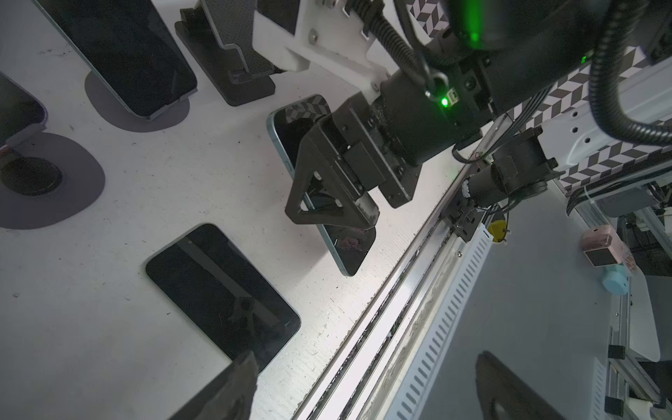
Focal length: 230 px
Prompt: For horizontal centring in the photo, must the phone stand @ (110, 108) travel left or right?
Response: Right.

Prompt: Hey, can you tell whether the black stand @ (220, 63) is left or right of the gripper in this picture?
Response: Left.

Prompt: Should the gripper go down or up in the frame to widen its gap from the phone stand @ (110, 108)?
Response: Down.

